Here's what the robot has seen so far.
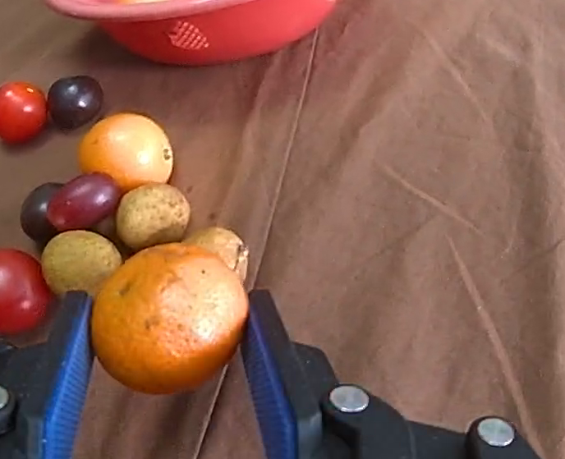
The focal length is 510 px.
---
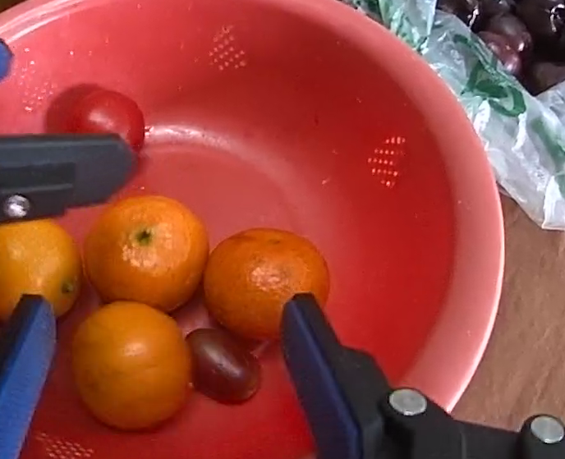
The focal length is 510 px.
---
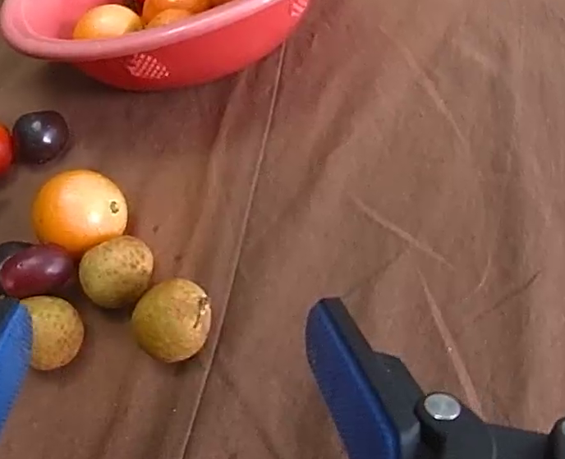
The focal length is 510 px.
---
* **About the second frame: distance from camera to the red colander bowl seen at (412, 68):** 162 millimeters
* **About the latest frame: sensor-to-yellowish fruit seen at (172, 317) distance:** 151 millimeters
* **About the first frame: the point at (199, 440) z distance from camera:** 140 millimeters
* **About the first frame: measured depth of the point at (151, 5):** 185 millimeters
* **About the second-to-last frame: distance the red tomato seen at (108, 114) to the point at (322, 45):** 85 millimeters
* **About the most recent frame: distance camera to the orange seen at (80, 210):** 171 millimeters
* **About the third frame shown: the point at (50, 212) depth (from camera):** 170 millimeters
